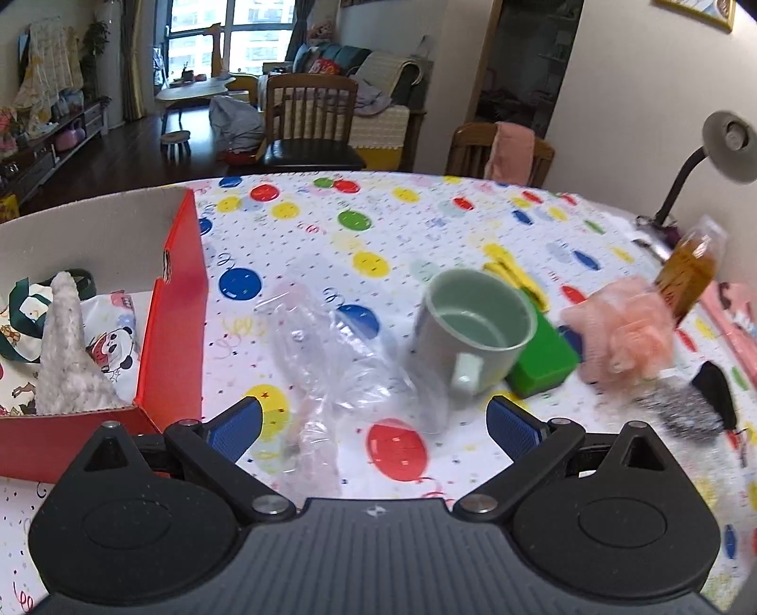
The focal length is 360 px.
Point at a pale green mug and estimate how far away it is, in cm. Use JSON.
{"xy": [474, 325], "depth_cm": 29.6}
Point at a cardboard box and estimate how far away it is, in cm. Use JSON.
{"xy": [137, 242], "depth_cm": 26.8}
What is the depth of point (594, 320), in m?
0.30
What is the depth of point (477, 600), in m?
0.04
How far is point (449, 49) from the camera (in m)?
1.58
